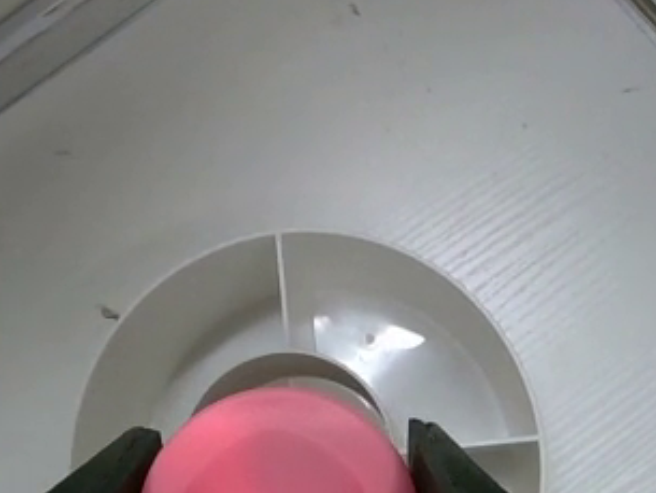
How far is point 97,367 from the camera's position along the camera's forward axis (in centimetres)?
26.9

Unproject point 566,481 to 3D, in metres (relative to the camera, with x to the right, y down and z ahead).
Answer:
(0.095, 0.093, 0.332)

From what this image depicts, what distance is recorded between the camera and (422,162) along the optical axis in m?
0.377

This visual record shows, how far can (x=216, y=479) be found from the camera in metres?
0.116

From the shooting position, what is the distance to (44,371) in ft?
1.210

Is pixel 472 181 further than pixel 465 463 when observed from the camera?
Yes

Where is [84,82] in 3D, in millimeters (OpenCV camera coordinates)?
(-114, -76, 406)

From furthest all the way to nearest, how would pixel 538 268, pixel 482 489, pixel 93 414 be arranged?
pixel 538 268 → pixel 93 414 → pixel 482 489

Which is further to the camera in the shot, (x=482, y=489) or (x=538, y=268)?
(x=538, y=268)

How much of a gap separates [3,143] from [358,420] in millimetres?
330

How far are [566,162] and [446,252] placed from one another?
0.065m

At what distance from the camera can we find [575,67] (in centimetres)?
38.1

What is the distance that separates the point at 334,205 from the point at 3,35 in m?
0.192

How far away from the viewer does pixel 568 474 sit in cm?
33.3

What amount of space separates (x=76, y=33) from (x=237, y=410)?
343mm

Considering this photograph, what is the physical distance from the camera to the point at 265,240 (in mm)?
272

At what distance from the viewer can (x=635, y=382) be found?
0.340 m

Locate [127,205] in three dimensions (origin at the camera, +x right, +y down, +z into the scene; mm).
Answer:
(-90, -18, 387)

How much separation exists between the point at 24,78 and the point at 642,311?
303 millimetres

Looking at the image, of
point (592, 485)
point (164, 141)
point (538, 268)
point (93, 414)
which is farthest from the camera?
point (164, 141)

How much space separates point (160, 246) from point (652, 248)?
0.690 feet

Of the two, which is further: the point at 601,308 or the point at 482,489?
the point at 601,308

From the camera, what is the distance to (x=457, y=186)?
1.219 feet
